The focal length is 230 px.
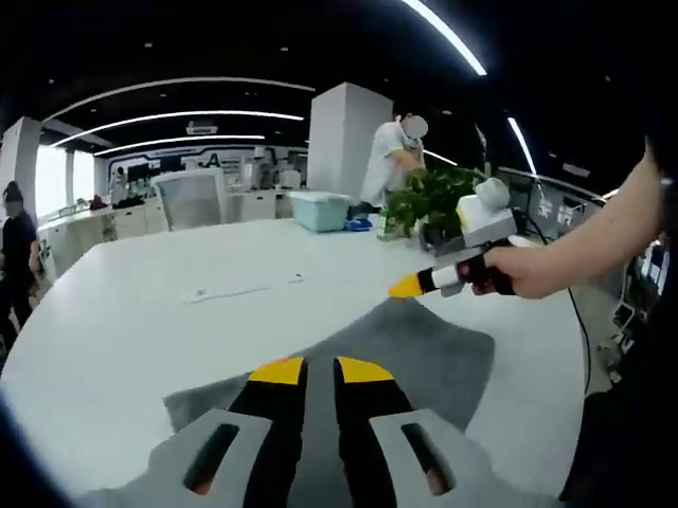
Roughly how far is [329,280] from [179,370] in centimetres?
32.0

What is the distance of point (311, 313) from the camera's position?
0.336 metres

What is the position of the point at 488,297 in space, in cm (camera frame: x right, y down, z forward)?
(34.6, 8.8, 38.8)

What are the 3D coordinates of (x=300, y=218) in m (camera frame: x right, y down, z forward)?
(-0.115, -0.156, 0.901)

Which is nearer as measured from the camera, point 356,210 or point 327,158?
point 356,210

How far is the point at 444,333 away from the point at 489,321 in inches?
4.59

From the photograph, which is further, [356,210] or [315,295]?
[356,210]

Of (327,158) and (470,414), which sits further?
(327,158)

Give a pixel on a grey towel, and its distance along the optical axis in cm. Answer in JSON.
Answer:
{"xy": [424, 355], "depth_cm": 24.6}

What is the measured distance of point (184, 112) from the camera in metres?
3.231

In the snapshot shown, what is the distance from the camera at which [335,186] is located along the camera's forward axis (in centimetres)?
326.7

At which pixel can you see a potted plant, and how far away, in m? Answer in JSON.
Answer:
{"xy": [429, 201], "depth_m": 0.655}

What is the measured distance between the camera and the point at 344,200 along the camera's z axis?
0.828m

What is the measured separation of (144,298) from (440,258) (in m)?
0.740

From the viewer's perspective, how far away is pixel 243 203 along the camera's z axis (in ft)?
7.979

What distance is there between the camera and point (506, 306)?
0.350m

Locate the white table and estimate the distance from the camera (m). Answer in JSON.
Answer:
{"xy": [159, 318], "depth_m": 0.270}

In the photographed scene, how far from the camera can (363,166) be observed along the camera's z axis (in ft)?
10.838

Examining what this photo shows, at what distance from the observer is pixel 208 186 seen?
2.960 feet

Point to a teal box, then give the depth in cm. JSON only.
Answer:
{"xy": [318, 210], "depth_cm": 78.5}

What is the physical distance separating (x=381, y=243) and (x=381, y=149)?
0.903 m
